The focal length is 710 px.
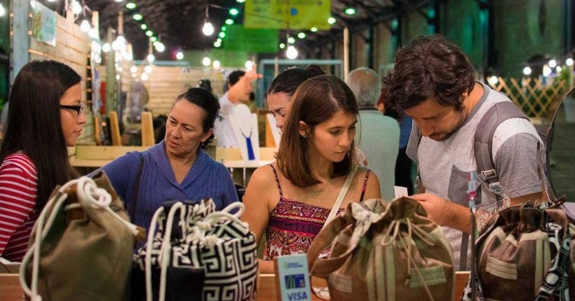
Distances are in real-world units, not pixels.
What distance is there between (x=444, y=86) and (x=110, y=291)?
4.00ft

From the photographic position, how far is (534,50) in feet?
43.3

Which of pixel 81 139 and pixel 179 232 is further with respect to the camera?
pixel 81 139

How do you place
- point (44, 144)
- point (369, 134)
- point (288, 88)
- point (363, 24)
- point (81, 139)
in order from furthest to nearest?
point (363, 24), point (81, 139), point (369, 134), point (288, 88), point (44, 144)

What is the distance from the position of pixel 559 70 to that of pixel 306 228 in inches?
448

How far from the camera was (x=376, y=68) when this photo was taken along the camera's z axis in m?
22.9

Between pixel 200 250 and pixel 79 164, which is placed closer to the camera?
pixel 200 250

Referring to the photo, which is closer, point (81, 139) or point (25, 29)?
point (25, 29)

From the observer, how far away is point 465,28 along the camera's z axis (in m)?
15.8

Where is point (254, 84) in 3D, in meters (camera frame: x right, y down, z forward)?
(-0.86, -1.71, 18.21)

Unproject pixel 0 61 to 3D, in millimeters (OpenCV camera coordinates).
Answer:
(-4751, -1475, 11680)

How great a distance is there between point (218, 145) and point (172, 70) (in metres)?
7.95

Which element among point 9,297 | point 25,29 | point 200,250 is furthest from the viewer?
point 25,29

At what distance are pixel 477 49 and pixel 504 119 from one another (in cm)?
1360

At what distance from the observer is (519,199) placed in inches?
76.0

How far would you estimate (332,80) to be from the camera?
2.12 m

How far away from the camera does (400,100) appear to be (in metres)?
2.02

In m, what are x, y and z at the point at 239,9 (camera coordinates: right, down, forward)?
(-1.38, -4.08, 20.40)

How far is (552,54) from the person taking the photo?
1260 centimetres

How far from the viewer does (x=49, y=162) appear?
79.5 inches

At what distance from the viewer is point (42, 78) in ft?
6.94

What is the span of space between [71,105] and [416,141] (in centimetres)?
117

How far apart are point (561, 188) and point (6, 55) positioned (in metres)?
8.72
